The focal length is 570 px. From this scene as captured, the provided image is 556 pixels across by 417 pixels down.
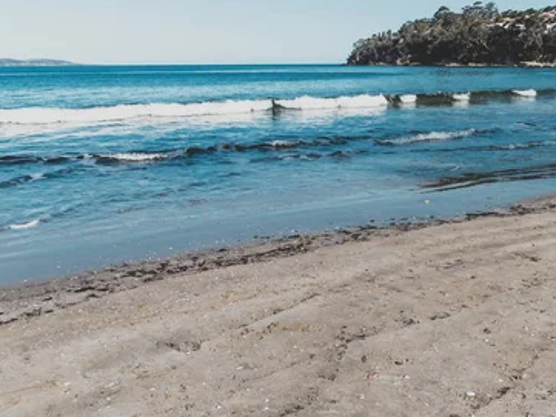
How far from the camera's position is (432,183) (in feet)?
48.5

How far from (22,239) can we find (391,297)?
23.5ft

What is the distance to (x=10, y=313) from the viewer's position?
7.22m

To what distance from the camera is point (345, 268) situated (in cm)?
811

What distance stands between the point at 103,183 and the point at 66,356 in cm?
1077

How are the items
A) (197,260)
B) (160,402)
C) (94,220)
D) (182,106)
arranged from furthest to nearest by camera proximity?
(182,106) > (94,220) > (197,260) > (160,402)

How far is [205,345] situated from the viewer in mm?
5917

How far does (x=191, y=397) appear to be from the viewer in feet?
16.1

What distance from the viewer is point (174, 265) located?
29.3 feet

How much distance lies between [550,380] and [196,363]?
325 centimetres

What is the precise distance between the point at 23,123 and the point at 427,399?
32.8 meters

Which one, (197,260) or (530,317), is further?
(197,260)

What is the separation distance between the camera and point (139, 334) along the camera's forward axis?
247 inches

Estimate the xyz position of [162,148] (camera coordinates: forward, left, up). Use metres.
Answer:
(22.57, 4.38, 2.28)

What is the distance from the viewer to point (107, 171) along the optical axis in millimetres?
18008

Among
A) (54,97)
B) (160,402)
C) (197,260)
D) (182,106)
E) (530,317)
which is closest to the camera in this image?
(160,402)

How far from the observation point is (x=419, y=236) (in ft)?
31.8

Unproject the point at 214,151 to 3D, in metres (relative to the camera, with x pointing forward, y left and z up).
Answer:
(21.80, 2.32, 2.11)

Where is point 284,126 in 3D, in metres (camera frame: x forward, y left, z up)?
(29.57, -0.35, 4.14)

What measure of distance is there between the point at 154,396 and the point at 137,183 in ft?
38.1

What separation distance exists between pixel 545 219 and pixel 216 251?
20.1 ft

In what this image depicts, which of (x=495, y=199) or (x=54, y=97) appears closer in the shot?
(x=495, y=199)

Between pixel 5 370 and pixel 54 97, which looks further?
pixel 54 97
